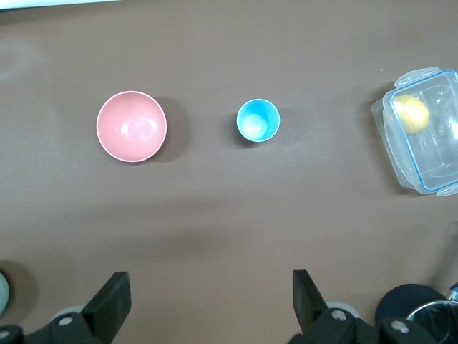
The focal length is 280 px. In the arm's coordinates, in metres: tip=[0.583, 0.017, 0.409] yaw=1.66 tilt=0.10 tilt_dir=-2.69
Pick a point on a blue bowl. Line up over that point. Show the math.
Blue bowl: pixel (258, 117)
Where the gripper would land: (231, 197)
Error right in the picture ~ 0.059 m
Error up in the picture ~ 0.162 m
Picture right, in the arm's axes = (cos(yaw), sin(yaw)) = (cos(1.66), sin(1.66)) = (-0.089, 0.996)
Picture up, in the arm's axes = (-sin(yaw), cos(yaw)) = (-0.996, -0.089)
Move = error right * picture right + error up * picture up = 0.059 * (-0.089, 0.996) + 0.162 * (-0.996, -0.089) = (-0.167, 0.044) m
New position = tip + move = (0.583, 0.017) + (-0.167, 0.044) = (0.416, 0.061) m
Distance to move = sqrt((-0.167)**2 + 0.044**2) = 0.173 m
Lined up before moving (within 0.02 m)? 0.173 >= 0.02, so no
